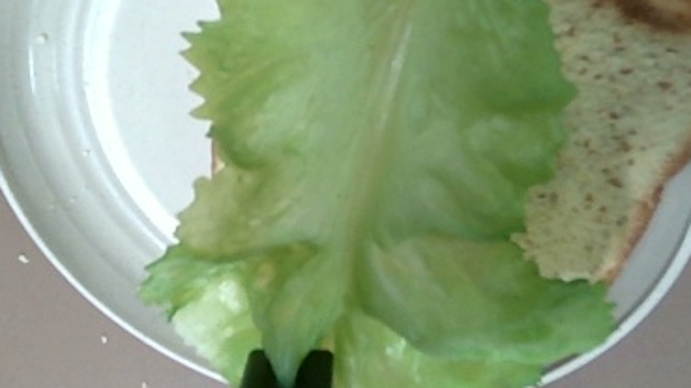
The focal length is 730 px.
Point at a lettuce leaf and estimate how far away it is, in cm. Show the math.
Position in the image: (384, 90)
Edge pixels: (195, 189), (563, 125)
Span in the image = √((563 − 195)² + (189 − 125)²) = 374 px
Actual span ≈ 7.3 cm
Distance from the camera = focal length × actual span / span in the image = 730 × 7.3 / 374 = 14.2 cm
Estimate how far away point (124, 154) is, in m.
0.23
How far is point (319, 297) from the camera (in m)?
0.14
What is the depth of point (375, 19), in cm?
13.4
